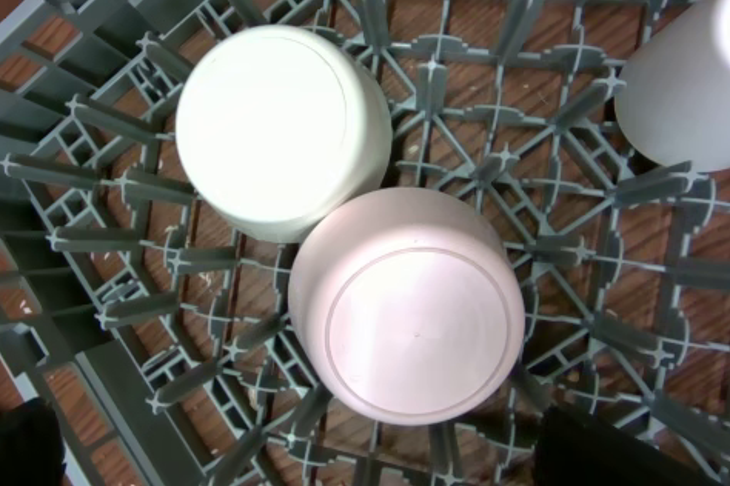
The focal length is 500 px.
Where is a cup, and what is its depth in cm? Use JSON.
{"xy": [405, 306], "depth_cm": 21.7}
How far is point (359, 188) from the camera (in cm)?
25.0
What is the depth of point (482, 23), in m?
0.31
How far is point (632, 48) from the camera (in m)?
0.29
